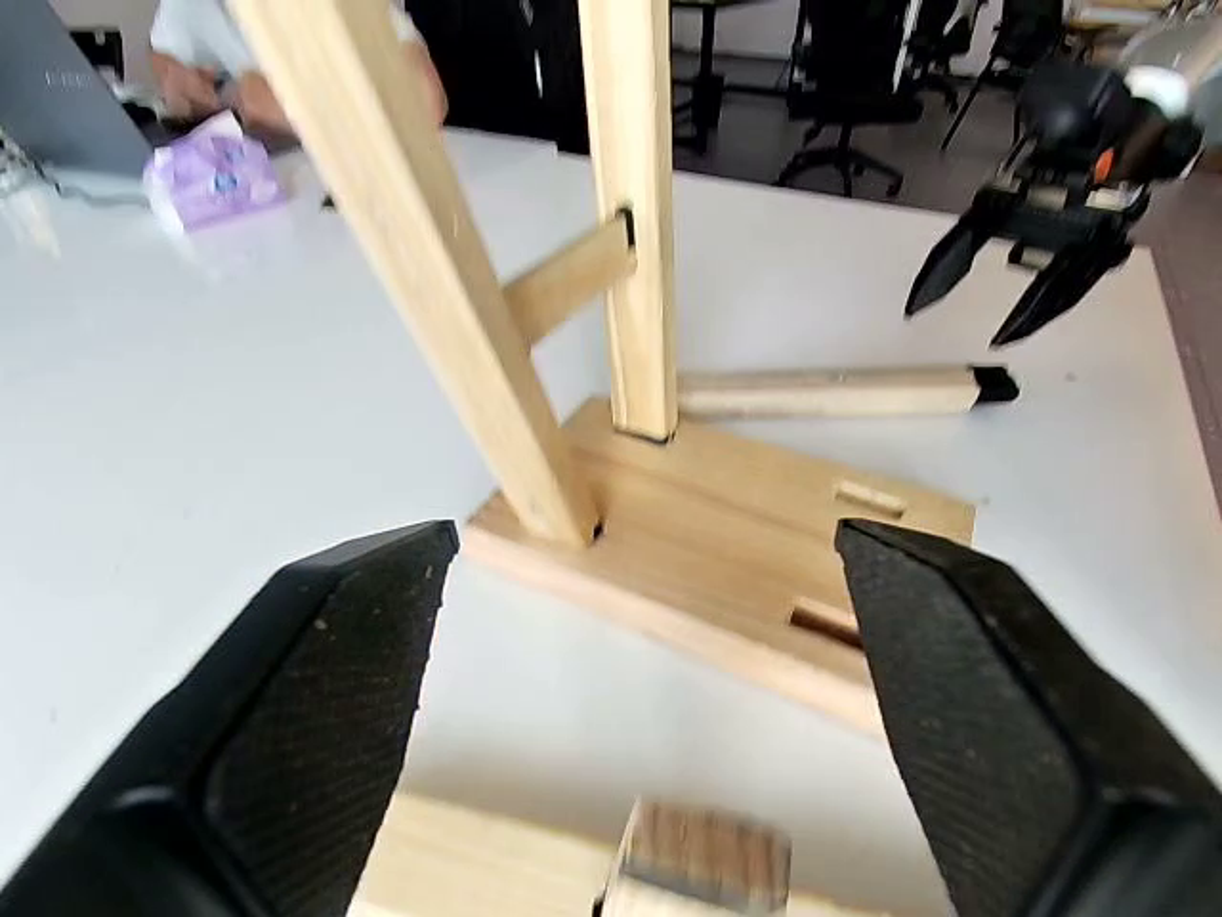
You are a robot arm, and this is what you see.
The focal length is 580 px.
From end to end, how long is the purple tissue pack, in centimetres? A rough figure will do. Don't use digits. -> Fourteen centimetres.
